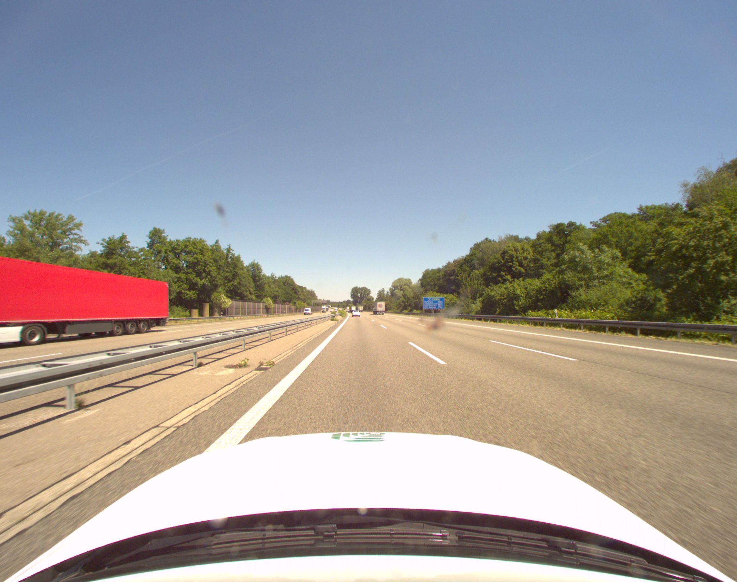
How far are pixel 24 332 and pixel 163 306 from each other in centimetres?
1142

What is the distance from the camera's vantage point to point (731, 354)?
1001 centimetres

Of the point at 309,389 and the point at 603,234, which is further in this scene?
the point at 603,234

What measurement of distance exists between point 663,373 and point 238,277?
231 feet

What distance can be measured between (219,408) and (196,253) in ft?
180

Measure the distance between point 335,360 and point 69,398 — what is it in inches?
244

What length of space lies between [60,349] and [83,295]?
634 centimetres

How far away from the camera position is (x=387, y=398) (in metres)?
5.51

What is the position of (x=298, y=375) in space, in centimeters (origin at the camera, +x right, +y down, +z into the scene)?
(-169, 197, 766)

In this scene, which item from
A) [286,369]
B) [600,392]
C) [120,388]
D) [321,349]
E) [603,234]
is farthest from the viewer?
[603,234]

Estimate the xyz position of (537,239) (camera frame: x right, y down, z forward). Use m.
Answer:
(32.76, -9.68, 66.73)

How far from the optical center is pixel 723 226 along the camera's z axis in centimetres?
1691

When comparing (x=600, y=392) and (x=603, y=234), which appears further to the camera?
(x=603, y=234)

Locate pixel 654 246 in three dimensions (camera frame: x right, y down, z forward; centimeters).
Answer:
(1693, -258, 2062)

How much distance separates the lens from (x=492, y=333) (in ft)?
62.6

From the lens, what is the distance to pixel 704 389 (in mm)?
6011

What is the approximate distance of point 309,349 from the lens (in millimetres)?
12946

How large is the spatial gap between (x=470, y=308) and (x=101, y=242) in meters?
51.5

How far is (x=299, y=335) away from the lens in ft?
65.0

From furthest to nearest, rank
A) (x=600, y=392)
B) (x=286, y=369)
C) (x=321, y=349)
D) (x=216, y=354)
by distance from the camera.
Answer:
1. (x=321, y=349)
2. (x=216, y=354)
3. (x=286, y=369)
4. (x=600, y=392)

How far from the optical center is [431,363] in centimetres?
923

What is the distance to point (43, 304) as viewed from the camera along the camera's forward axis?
51.9 ft

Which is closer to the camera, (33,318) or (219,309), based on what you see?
(33,318)
